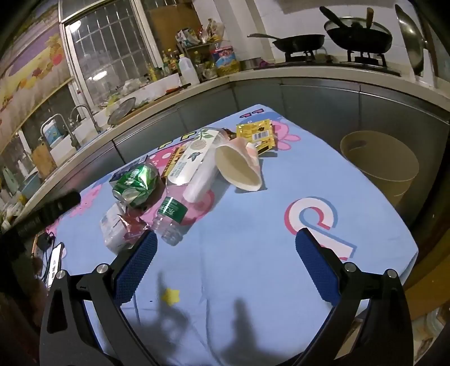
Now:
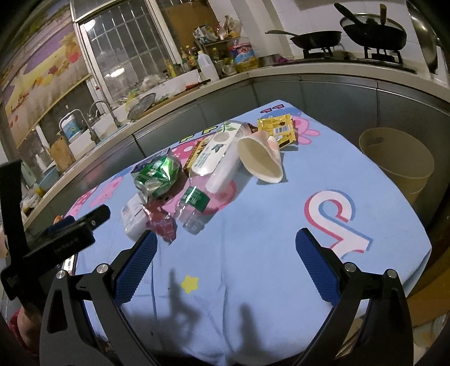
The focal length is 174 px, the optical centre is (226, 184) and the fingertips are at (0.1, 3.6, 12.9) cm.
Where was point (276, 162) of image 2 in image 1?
[254, 170]
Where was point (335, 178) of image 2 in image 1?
[316, 185]
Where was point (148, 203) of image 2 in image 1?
[127, 213]
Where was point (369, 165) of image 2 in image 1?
[352, 170]
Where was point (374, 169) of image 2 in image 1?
[356, 174]
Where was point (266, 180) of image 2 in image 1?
[244, 188]
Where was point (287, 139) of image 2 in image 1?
[266, 145]
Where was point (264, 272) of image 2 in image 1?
[246, 283]
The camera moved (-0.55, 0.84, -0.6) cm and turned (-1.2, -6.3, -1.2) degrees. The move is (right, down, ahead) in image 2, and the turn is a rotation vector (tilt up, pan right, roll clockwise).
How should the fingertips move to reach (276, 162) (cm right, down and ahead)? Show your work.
In image 1: (254, 170)
Lens distortion: small
Without the rotation = (254, 170) rotated by (1.2, 6.3, 1.2) degrees = (274, 167)
Disparity in y = 167 − 162 = 5 px, too small to triangulate
Depth ≈ 25.9 cm
Right of the camera ≈ 7.6 cm
Down from the camera ≈ -3.4 cm
Offset = (right, down, depth) − fingertips = (7.6, -3.4, 25.9) − (0.1, 3.6, 12.9) = (7.5, -7.0, 13.0) cm
Between the fingers? no
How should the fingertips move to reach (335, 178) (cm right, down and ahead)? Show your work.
In image 1: (316, 185)
Lens distortion: too large to triangulate
Depth ≈ 23.5 cm
Right of the camera ≈ 17.2 cm
Down from the camera ≈ -1.0 cm
Offset = (right, down, depth) − fingertips = (17.2, -1.0, 23.5) − (0.1, 3.6, 12.9) = (17.1, -4.6, 10.6) cm
Between the fingers? no
